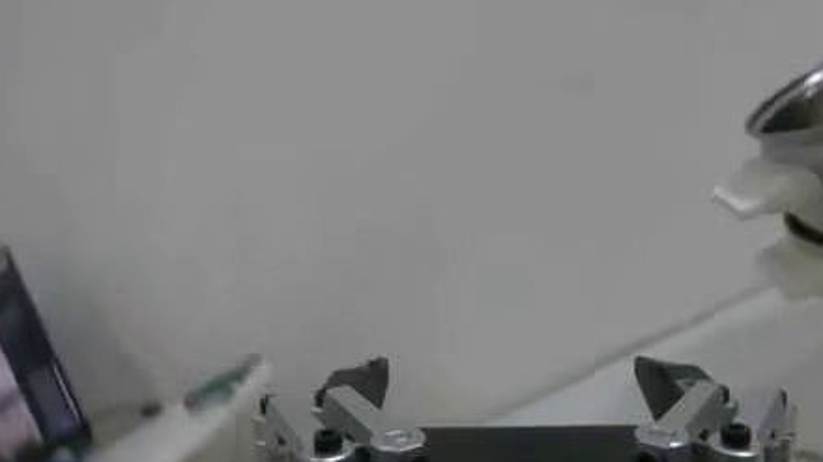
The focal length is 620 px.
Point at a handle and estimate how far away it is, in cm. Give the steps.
Position in the image: (767, 189)
Endpoints: (713, 194), (818, 178)
Size in the image = sqrt((818 - 713)^2 + (194 - 178)^2) = 106 px
Actual size ≈ 6.6 cm
Distance from the camera = focal length * actual size / size in the image = 620 * 6.6 / 106 = 38.6 cm
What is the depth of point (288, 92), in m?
0.704
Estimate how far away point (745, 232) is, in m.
0.680
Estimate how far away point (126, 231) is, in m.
0.753
